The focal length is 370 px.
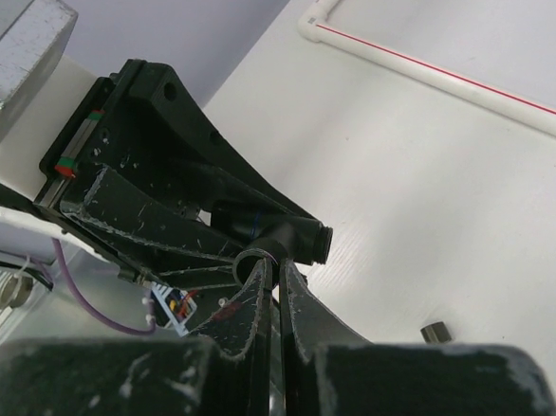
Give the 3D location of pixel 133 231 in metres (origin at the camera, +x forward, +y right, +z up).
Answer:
(0.149, -0.058, -0.009)

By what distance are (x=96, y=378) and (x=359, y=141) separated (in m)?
0.48

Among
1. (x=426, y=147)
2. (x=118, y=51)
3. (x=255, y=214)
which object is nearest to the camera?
(x=255, y=214)

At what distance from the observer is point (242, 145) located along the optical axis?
1.938ft

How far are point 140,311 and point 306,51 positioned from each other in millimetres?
481

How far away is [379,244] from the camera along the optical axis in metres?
0.42

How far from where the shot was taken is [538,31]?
419mm

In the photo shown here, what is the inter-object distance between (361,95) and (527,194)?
245mm

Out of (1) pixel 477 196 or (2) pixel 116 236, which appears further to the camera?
(1) pixel 477 196

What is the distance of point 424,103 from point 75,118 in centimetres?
41.4

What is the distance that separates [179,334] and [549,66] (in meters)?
0.55

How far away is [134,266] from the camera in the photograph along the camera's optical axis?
0.636 ft

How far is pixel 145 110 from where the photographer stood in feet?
0.51

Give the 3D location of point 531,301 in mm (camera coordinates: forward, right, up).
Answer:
(326, 231, -85)

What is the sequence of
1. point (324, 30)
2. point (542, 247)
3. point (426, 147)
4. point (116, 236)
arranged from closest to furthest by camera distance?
point (116, 236) → point (542, 247) → point (426, 147) → point (324, 30)

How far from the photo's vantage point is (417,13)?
1.691 feet

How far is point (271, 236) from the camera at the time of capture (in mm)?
165

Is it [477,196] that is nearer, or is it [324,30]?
[477,196]

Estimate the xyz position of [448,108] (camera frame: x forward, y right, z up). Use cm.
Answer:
(43.9, 20.4, 11.9)

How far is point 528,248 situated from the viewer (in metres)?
0.34

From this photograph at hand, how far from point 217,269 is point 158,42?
58.2 cm

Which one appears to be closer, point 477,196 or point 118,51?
point 477,196

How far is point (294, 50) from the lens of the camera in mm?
614
